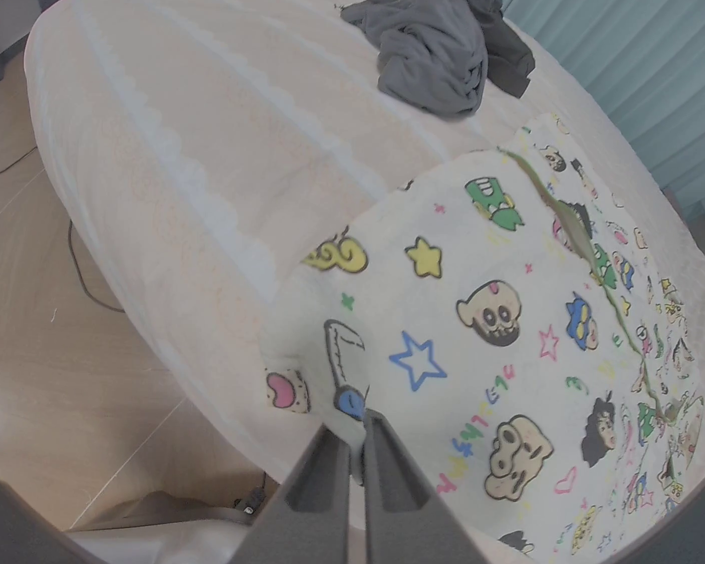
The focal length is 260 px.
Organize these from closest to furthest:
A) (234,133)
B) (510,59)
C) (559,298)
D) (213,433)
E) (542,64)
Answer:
(234,133) < (559,298) < (510,59) < (213,433) < (542,64)

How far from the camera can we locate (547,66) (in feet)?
1.684

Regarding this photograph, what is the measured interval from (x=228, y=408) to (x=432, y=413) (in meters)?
0.094

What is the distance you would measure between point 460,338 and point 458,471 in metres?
0.063

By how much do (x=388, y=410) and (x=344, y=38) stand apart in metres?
0.316

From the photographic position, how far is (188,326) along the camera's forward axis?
106mm

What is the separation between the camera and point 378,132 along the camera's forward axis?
0.520 feet

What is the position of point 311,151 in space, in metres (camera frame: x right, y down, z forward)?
(-0.023, -0.074, 0.137)

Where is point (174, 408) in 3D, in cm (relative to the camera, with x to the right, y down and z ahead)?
(-34.3, 24.5, 41.4)

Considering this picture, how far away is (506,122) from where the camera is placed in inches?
9.13

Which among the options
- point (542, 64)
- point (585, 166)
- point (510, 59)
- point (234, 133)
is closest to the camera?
point (234, 133)

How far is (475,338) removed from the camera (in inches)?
4.95

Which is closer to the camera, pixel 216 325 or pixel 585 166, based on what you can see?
pixel 216 325

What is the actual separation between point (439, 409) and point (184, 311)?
0.400ft

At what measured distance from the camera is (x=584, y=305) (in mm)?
161

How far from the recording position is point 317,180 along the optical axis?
0.432 ft

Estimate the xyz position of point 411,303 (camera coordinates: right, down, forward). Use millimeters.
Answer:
(28, 10, 121)

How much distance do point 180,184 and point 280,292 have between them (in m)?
0.078

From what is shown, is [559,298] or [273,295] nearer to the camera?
[273,295]

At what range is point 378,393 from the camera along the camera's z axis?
10.0cm

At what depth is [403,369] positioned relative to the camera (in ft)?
0.357

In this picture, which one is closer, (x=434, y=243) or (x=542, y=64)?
(x=434, y=243)

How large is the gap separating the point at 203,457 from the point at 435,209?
557mm
